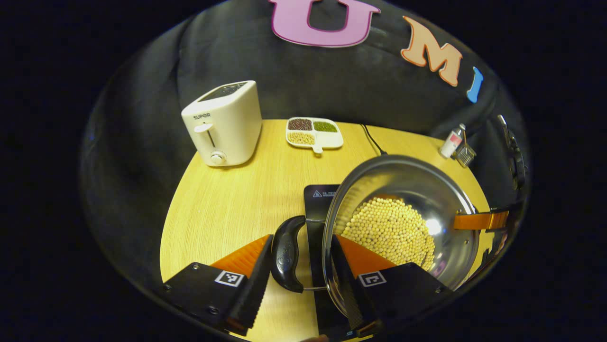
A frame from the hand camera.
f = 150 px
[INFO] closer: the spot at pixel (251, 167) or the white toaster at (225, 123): white toaster at (225, 123)
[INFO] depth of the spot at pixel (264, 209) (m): 0.24
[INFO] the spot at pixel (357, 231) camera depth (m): 0.18
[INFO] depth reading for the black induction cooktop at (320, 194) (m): 0.22
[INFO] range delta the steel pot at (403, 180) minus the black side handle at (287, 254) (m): 0.09
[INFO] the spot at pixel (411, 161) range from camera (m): 0.17
